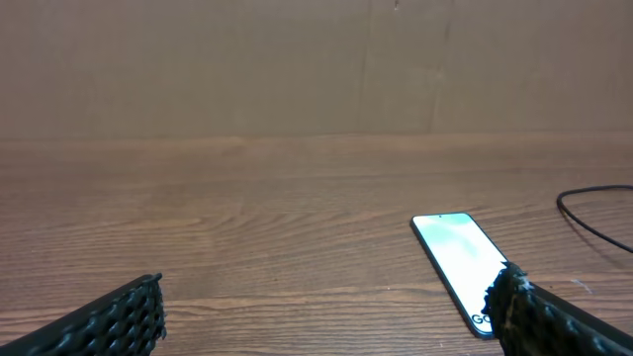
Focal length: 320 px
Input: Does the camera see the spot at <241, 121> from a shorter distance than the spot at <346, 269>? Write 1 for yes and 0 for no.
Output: 0
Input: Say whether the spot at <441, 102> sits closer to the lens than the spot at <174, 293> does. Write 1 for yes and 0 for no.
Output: 0
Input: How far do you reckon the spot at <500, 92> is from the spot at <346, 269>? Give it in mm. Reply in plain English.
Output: The actual distance between the spot at <500, 92> and the spot at <346, 269> is close to 513 millimetres.
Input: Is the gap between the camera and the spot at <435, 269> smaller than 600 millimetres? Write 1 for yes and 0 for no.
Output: 1
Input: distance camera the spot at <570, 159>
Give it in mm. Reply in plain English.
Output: Measured from the camera, the spot at <570, 159> is 548 millimetres away.
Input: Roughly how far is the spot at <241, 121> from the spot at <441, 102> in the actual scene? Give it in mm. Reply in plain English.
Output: The straight-line distance between the spot at <241, 121> and the spot at <441, 102> is 384 millimetres.
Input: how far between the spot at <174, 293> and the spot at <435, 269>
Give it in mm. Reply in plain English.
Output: The distance of the spot at <174, 293> from the spot at <435, 269> is about 254 millimetres.
